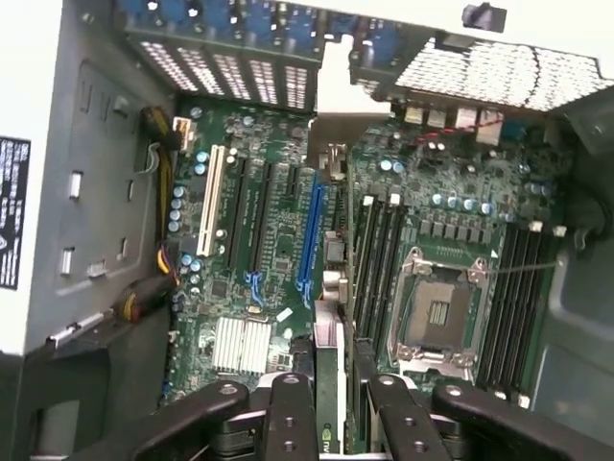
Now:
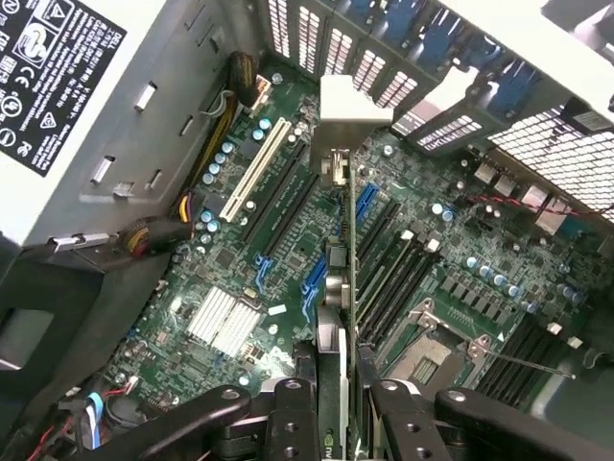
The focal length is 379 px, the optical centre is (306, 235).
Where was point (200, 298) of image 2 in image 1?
[213, 332]
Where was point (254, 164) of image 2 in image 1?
[208, 196]
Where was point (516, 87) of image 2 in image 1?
[386, 38]
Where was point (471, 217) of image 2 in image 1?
[421, 159]
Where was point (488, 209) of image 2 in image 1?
[432, 146]
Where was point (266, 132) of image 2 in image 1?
[206, 163]
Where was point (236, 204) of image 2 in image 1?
[207, 237]
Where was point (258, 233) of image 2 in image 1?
[239, 255]
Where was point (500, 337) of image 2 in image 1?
[493, 254]
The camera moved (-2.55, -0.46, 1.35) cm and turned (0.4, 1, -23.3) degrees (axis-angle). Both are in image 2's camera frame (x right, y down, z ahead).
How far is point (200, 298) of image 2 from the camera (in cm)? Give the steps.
Match in image 1: (213, 332)
Lens distortion: small
With the camera's turn undone = (213, 332) rotated by (-0.4, -1, 23.3) degrees = (174, 289)
Disparity in x = 174 - 200 = -26 px
Pixels from centre = 174 - 306 = -132 px
Depth = (focal length × move right - pixels from centre × move ahead) / disparity = (379 × (-2.55) - (-132) × 1.35) / (-26) = (-966.45 - (-178.2)) / (-26) = -788.25 / (-26) = 30.3 cm
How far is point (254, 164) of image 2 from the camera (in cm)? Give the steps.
Match in image 1: (208, 196)
Lens distortion: small
With the camera's turn undone = (208, 196) rotated by (-0.4, -1, 23.3) degrees = (224, 161)
Disparity in x = 224 - 254 = -30 px
Pixels from centre = 224 - 306 = -82 px
Depth = (focal length × move right - pixels from centre × move ahead) / disparity = (379 × (-2.55) - (-82) × 1.35) / (-30) = (-966.45 - (-110.7)) / (-30) = -855.75 / (-30) = 28.5 cm
